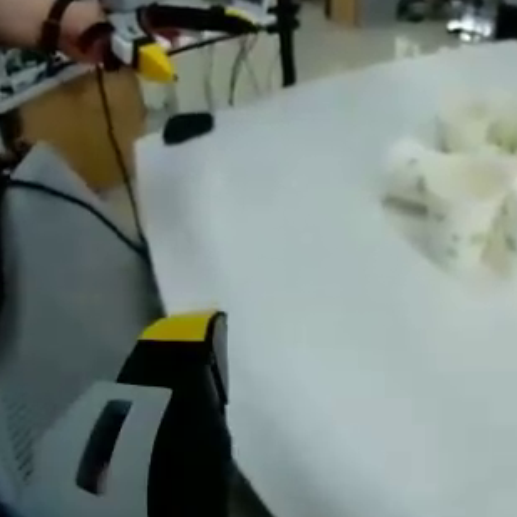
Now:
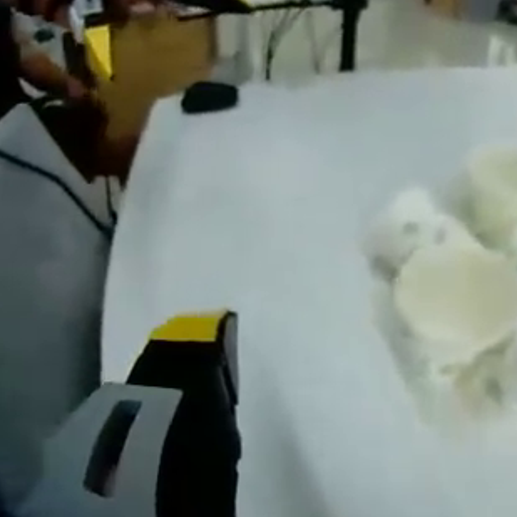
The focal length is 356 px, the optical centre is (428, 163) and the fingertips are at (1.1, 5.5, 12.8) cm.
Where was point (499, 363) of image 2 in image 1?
[507, 220]
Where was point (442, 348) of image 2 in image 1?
[468, 216]
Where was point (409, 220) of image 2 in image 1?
[410, 156]
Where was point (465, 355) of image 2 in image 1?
[485, 224]
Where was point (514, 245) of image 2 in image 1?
[485, 156]
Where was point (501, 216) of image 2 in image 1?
[468, 143]
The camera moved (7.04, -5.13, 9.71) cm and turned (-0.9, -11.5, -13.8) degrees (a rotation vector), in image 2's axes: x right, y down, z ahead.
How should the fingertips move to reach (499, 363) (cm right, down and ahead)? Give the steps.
Same point in image 1: (507, 220)
Lens distortion: too large to triangulate
Depth: about 18.0 cm
Right of the camera: about 4.1 cm
Down from the camera: about 11.6 cm
From the fingertips = (right, down, depth) - fingertips = (4.1, 11.6, 18.0) - (1.1, 5.5, 12.8) = (3.0, 6.1, 5.2) cm
Would closing now pinch that exact spot? no
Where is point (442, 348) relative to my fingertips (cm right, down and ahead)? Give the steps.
Same point in image 1: (468, 216)
Lens distortion: too large to triangulate
Depth: about 18.1 cm
Right of the camera: about 0.8 cm
Down from the camera: about 10.4 cm
From the fingertips = (right, down, depth) - fingertips = (0.8, 10.4, 18.1) - (1.1, 5.5, 12.8) = (-0.3, 4.9, 5.3) cm
Would closing now pinch that exact spot? no
